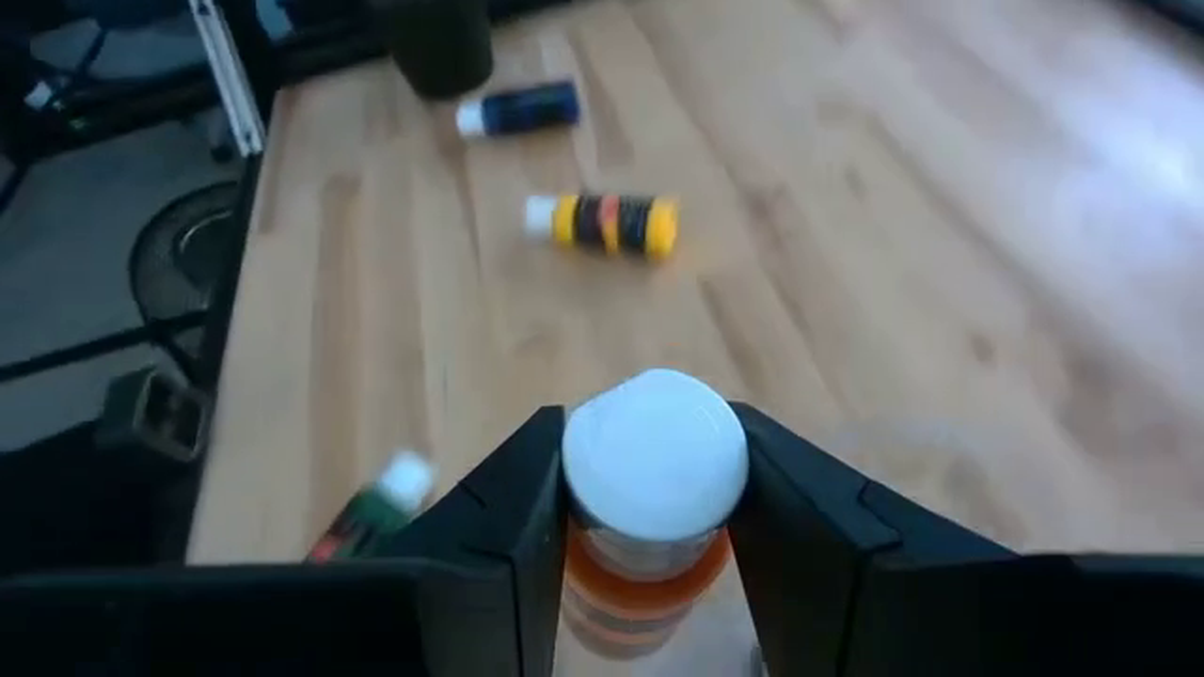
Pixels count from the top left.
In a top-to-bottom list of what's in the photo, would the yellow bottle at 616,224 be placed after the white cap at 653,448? no
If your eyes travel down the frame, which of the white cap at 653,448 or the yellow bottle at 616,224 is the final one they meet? the white cap
